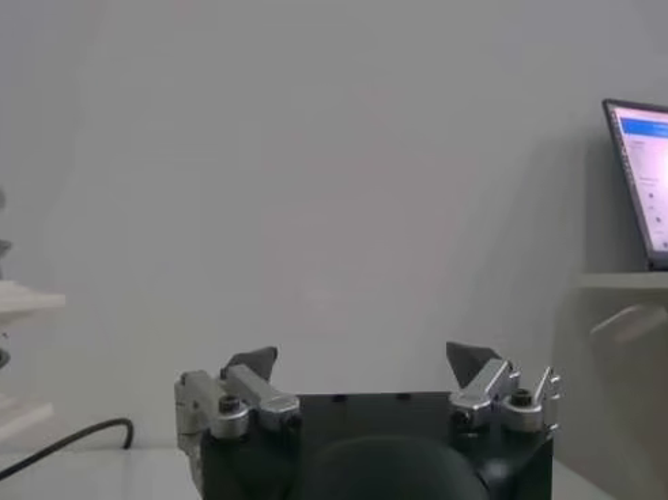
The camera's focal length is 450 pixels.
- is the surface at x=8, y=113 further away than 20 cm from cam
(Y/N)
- Y.
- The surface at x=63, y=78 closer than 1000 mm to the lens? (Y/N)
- Y.
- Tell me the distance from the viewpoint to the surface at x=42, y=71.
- About 54 cm.
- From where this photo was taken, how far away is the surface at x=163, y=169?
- Roughly 56 cm from the viewpoint.
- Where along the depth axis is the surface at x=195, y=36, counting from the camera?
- I'd estimate 57 cm.
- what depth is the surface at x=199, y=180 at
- 56 cm.
